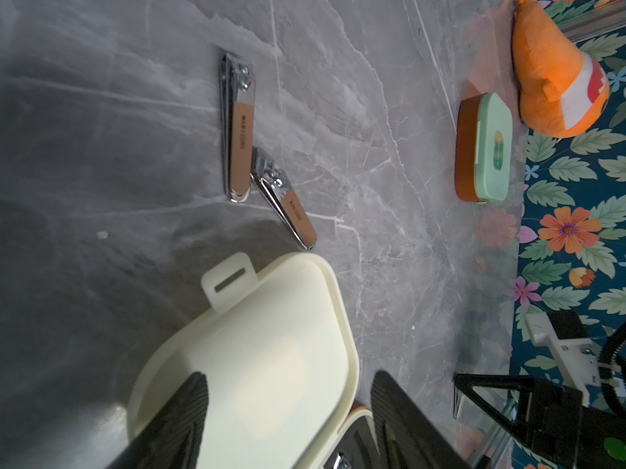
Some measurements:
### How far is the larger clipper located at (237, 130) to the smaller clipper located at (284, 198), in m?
I get 0.037 m.

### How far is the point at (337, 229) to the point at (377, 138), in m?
I get 0.076 m.

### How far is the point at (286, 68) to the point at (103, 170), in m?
I get 0.100 m.

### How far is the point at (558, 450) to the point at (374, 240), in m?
I get 0.246 m.

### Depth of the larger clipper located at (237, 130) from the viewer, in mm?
113 mm, roughly.

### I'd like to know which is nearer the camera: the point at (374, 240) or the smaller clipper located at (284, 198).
Pretty sure it's the smaller clipper located at (284, 198).

